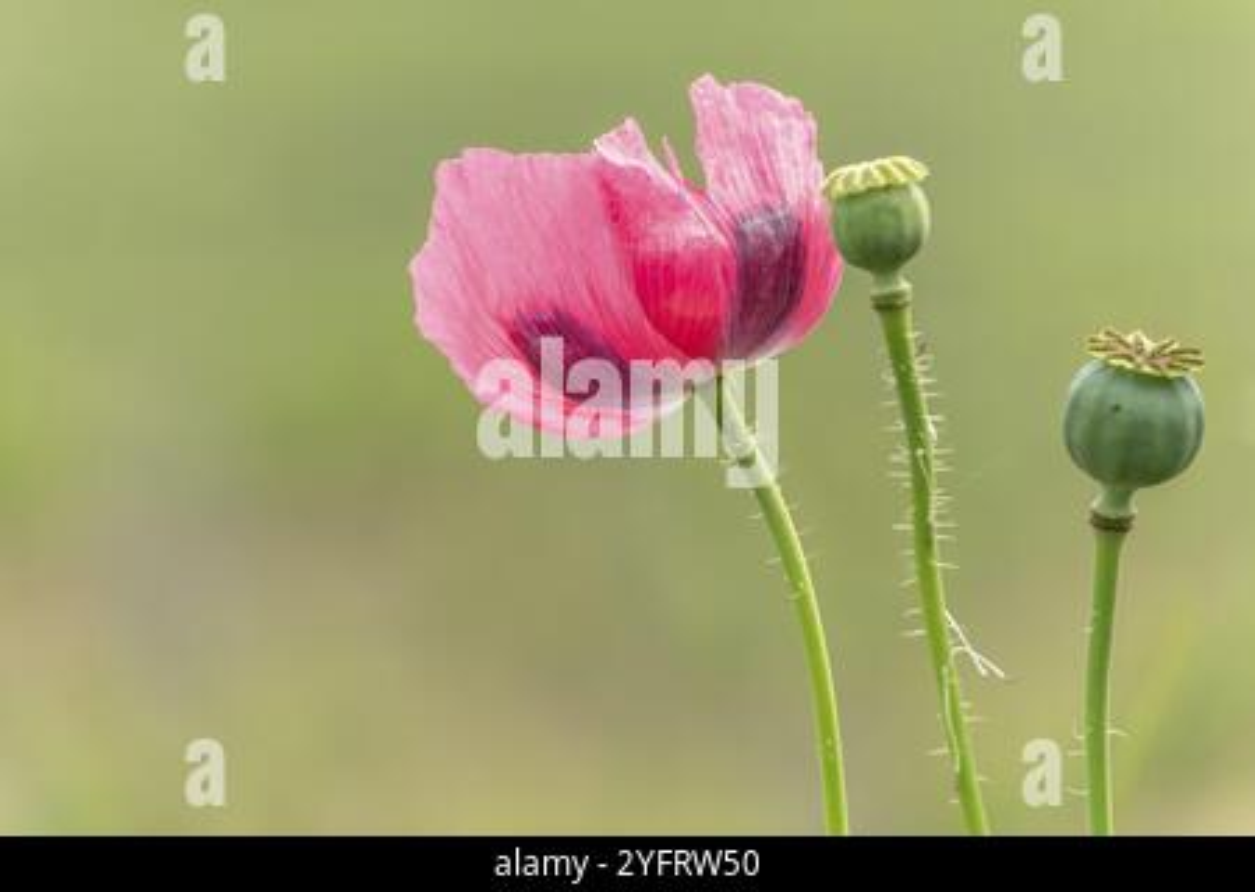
* **the pink poppy flower distance from lens (cm):** 68
* **camera-to-crinkled petal located at 534,291 distance (cm):** 68
* **measured depth of the spot at 712,288 (cm):** 69
* **real distance the pink poppy flower located at 628,260 to the spot at 712,288 (cm):** 2
* **measured depth of the spot at 812,232 (cm):** 71
* **the spot at 807,255 to the crinkled petal located at 534,291 straight line (cm):** 6
* **the spot at 807,255 z distance from camera (cm):** 71
